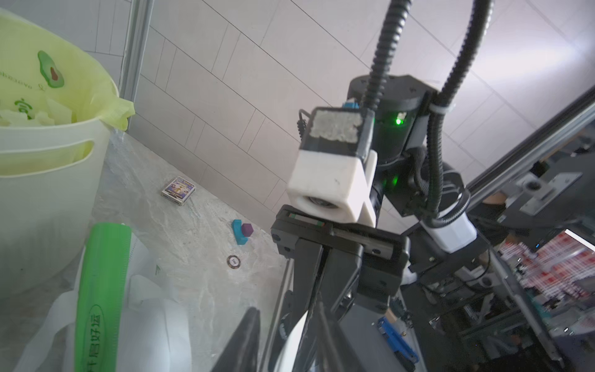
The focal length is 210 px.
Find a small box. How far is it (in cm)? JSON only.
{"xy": [180, 188], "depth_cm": 62.6}
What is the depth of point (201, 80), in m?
0.615
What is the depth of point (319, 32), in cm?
51.2
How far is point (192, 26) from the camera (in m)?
0.559
